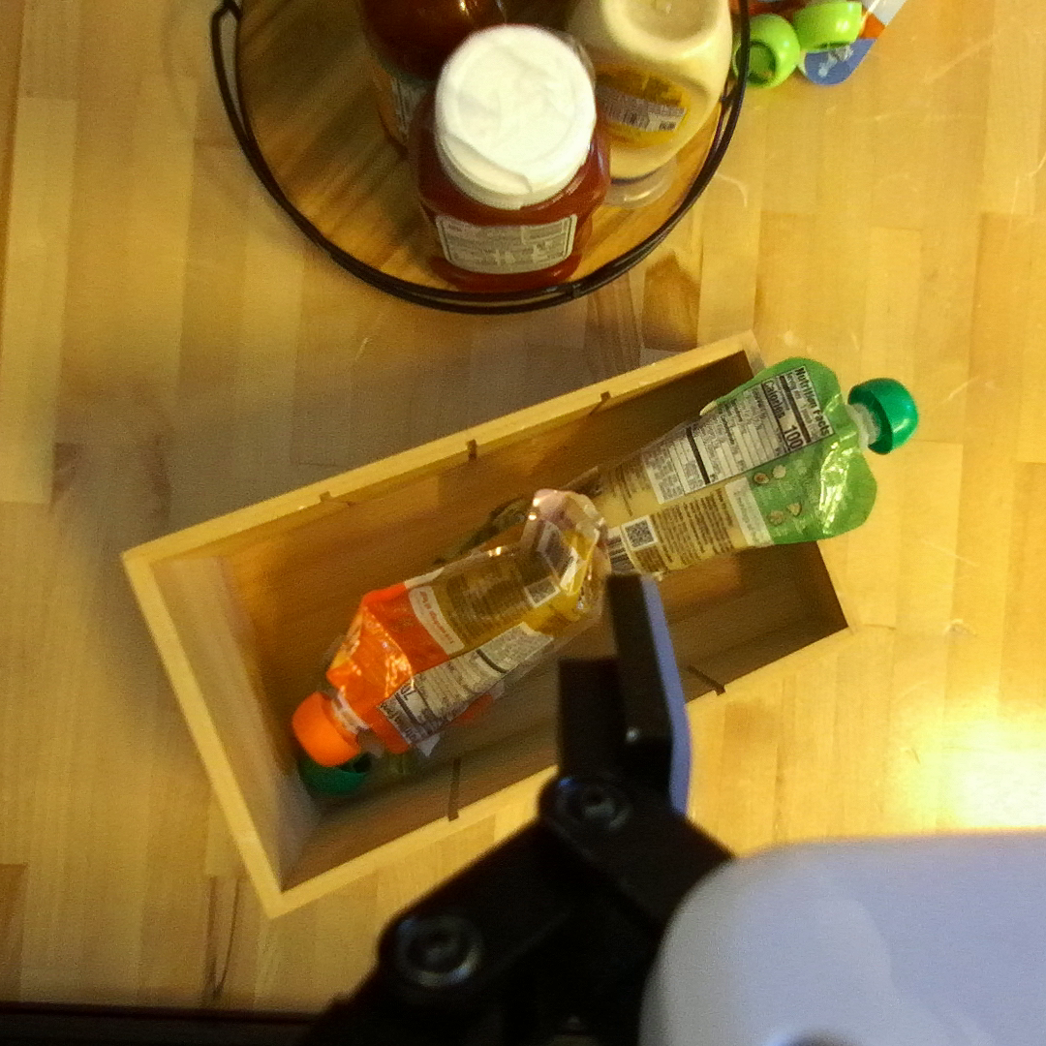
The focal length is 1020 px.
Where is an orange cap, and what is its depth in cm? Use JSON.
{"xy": [327, 742], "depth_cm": 42.8}
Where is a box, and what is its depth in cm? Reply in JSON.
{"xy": [250, 582], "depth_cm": 48.5}
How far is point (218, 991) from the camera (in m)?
0.500
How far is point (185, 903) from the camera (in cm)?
49.8
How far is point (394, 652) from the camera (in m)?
0.434
